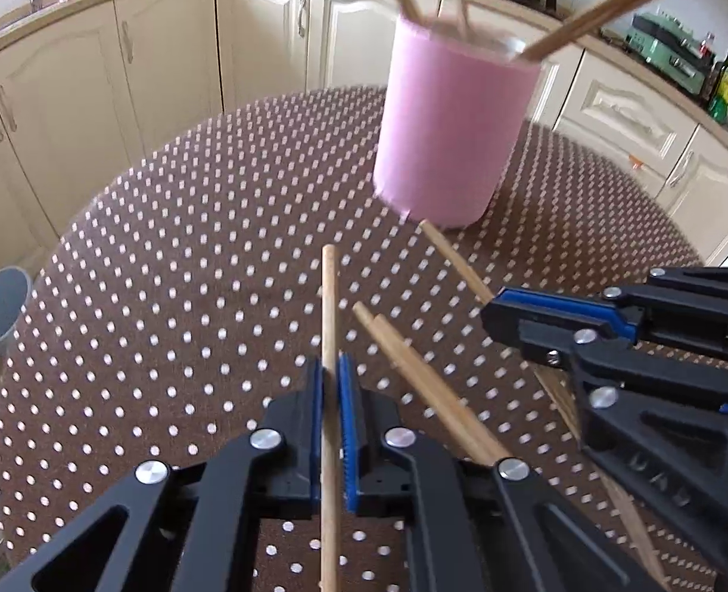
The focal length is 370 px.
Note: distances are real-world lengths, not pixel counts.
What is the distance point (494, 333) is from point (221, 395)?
0.11 metres

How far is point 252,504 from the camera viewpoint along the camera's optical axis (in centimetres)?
6.3

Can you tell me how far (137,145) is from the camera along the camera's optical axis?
999 mm

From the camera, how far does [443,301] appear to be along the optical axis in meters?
0.19

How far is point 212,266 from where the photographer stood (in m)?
0.18

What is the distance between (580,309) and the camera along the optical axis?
0.11m

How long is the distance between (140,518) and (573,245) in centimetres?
27.5

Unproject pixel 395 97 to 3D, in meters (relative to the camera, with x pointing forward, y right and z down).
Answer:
(0.176, 0.019, -0.106)

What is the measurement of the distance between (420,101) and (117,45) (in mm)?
1105

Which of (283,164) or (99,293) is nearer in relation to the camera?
(99,293)

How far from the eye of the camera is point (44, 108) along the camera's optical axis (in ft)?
1.94

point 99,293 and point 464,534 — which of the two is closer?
point 464,534

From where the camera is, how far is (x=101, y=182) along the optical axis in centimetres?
92.7

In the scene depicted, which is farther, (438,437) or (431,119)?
(431,119)

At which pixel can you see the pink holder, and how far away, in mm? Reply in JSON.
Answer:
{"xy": [448, 132], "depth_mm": 168}

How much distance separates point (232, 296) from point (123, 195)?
0.12 meters

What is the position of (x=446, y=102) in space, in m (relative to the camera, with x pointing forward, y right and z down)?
(0.155, 0.042, -0.091)

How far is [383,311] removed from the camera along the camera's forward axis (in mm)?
177
